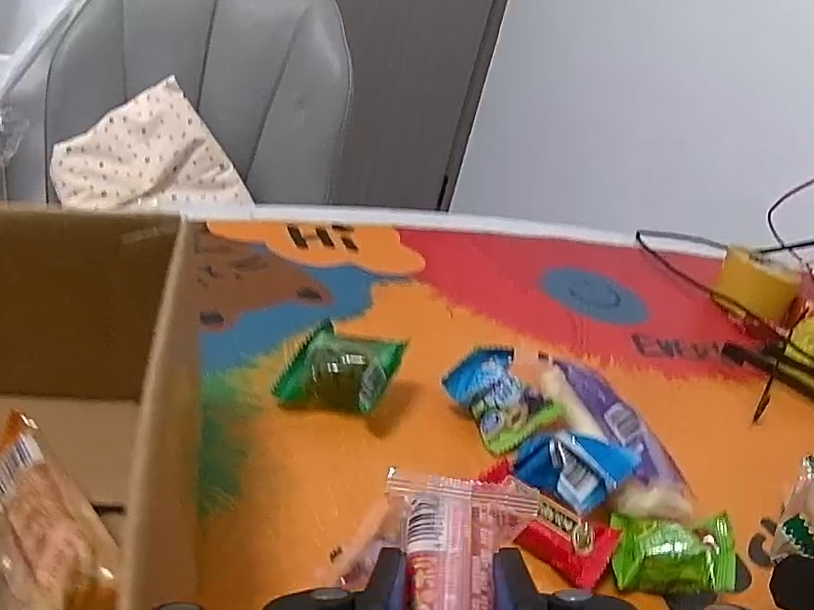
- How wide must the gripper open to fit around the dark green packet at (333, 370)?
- about 3.8 centimetres
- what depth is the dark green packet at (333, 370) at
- about 33.3 centimetres
